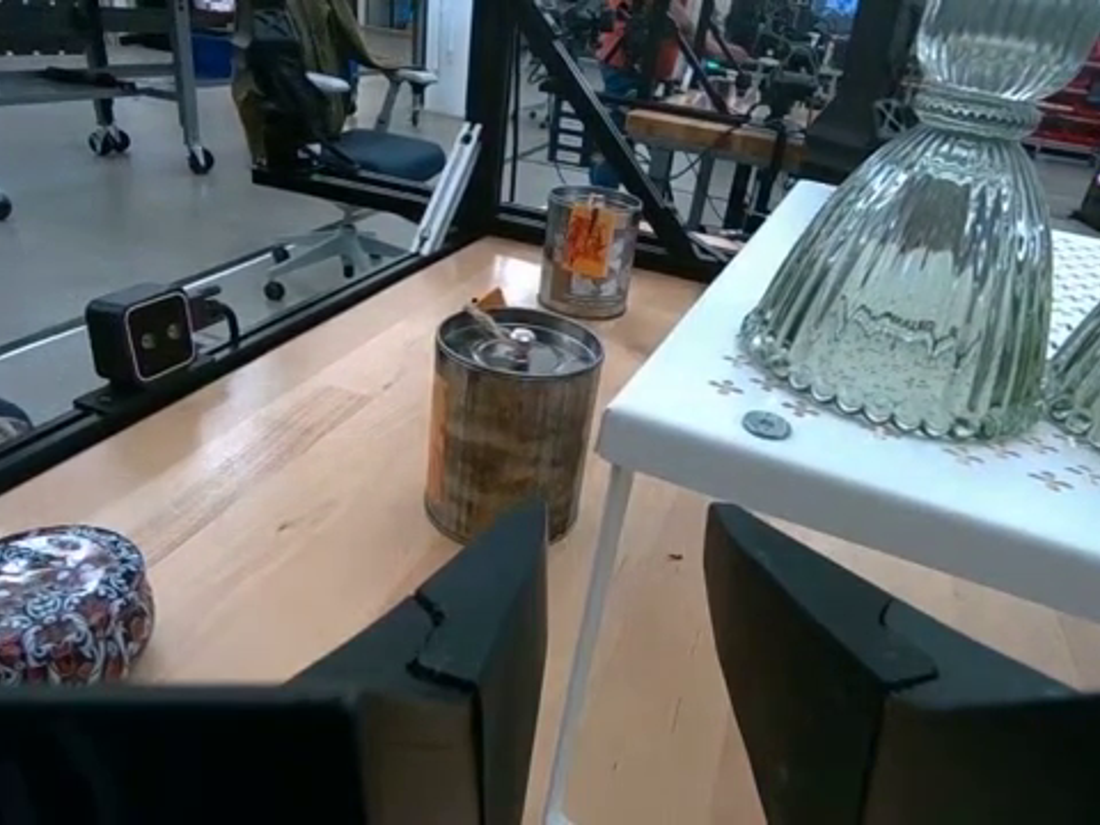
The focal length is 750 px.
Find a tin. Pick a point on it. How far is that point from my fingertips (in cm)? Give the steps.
Where the fingertips would meet: pixel (639, 539), depth ≈ 10.9 cm
Tin: pixel (592, 237), depth ≈ 56.3 cm
Ahead = object depth - fingertip depth = 56.3 - 10.9 = 45.4 cm
Right of the fingertips ≈ 0.8 cm
Down from the fingertips ≈ -15.1 cm
Straight-line distance = √(ahead² + right² + down²) = √(45.4² + 0.8² + (-15.1)²) = 47.9 cm
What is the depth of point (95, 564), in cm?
24.4
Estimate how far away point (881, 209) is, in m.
0.16
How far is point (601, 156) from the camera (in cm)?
73.7
